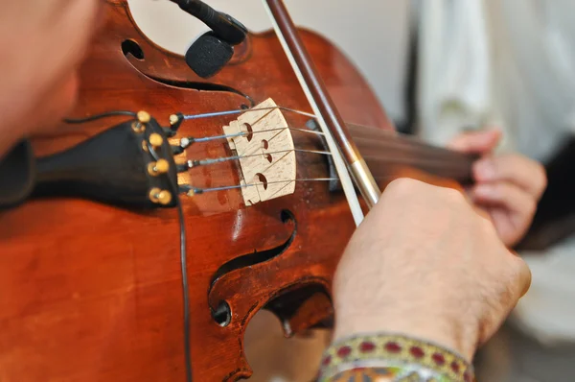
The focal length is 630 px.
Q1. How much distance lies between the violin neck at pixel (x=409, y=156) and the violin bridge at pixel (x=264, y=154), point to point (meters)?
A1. 0.120

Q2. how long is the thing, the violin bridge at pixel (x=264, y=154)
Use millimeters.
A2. 40

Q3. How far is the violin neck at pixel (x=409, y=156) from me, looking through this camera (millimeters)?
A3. 354

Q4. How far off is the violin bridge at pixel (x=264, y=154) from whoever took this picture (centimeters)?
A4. 26.4

